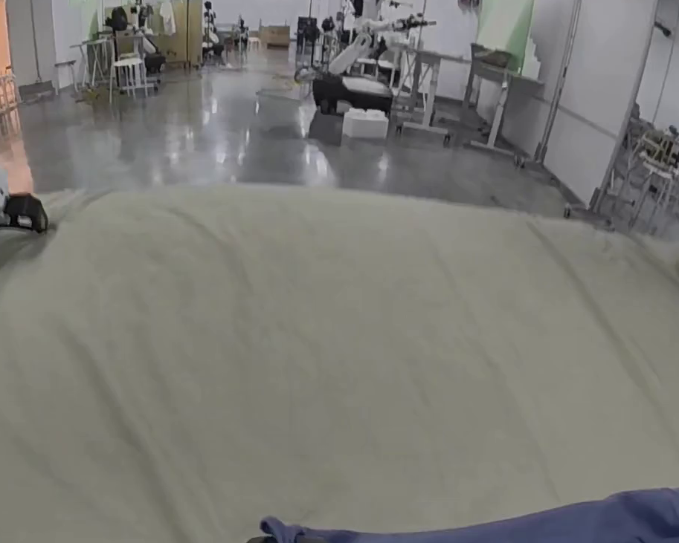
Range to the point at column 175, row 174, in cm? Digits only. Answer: 232.9
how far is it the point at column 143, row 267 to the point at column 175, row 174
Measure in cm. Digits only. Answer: 206.0
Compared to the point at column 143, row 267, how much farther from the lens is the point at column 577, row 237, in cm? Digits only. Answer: 29.6
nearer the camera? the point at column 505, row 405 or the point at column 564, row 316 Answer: point at column 505, row 405
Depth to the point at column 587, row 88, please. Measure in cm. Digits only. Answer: 251.9
